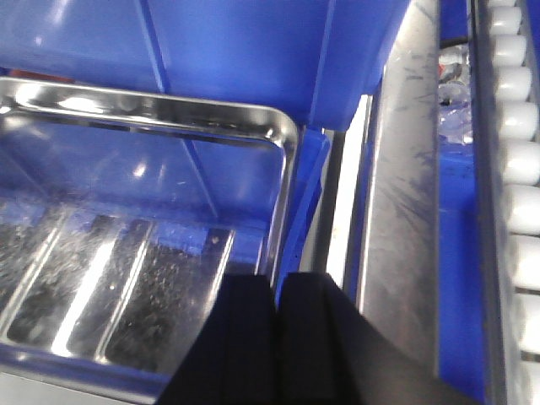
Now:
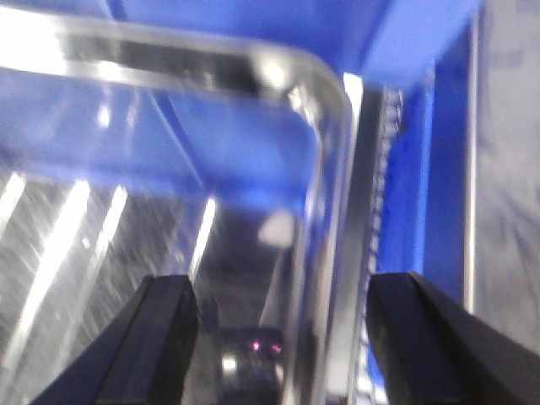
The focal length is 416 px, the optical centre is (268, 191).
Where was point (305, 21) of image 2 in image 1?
[269, 80]
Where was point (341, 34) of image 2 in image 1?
[290, 86]
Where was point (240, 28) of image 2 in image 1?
[233, 85]
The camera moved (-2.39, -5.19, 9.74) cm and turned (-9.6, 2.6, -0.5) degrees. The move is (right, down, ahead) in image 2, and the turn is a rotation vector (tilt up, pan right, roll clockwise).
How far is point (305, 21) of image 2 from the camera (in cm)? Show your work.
In image 1: (269, 80)
Lens distortion: small
Without the rotation = (269, 80) rotated by (9.6, -2.6, 0.5) degrees = (251, 1)
Shift in x = 251 - 305 = -54 px
Pixels from centre = 251 - 268 = -17 px
Depth = (focal length * move right - pixels from centre * move ahead) / shift = (416 * (-2.39) - (-17) * 9.74) / (-54) = (-994.24 - (-165.58)) / (-54) = -828.66 / (-54) = 15.3 cm
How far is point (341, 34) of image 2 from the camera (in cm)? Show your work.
In image 1: (290, 86)
Lens distortion: small
Without the rotation = (290, 86) rotated by (9.6, -2.6, 0.5) degrees = (273, 8)
Shift in x = 273 - 341 = -68 px
Pixels from centre = 273 - 268 = 5 px
Depth = (focal length * move right - pixels from centre * move ahead) / shift = (416 * (-2.39) - 5 * 9.74) / (-68) = (-994.24 - 48.7) / (-68) = -1042.94 / (-68) = 15.3 cm
